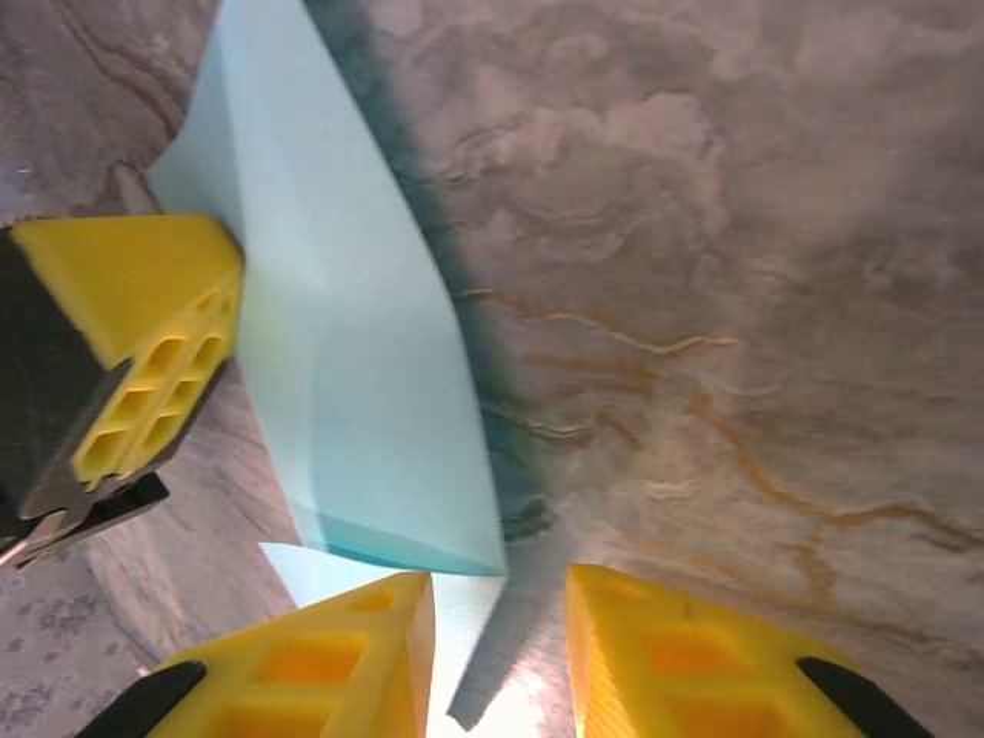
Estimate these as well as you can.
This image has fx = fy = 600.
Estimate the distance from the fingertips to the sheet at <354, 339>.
59 mm
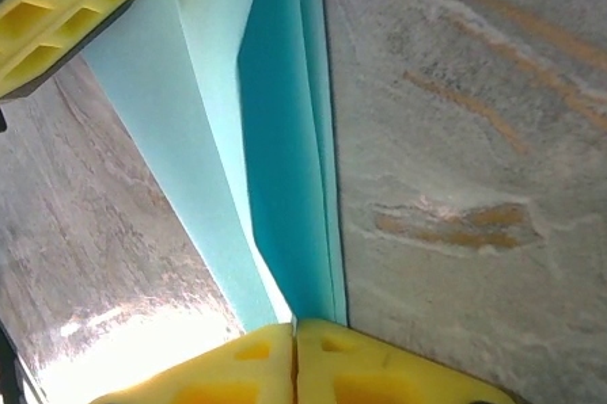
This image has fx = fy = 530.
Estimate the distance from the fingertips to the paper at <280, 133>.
38 mm
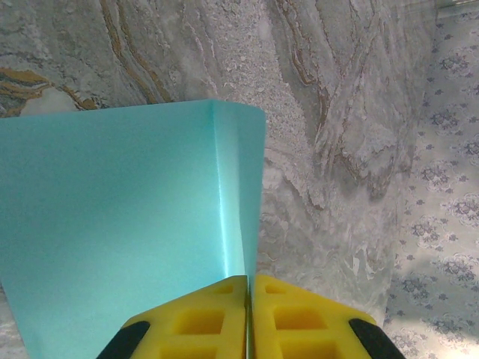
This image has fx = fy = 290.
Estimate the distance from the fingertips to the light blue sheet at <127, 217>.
60 mm
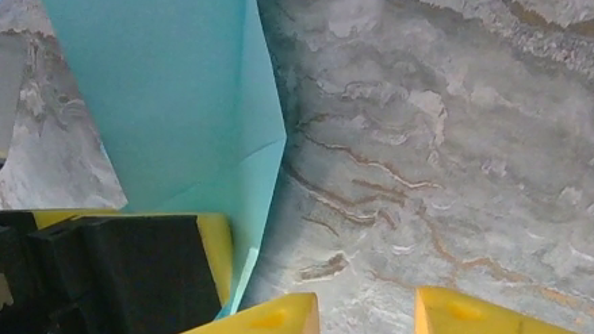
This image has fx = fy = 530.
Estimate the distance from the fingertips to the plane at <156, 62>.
158 mm
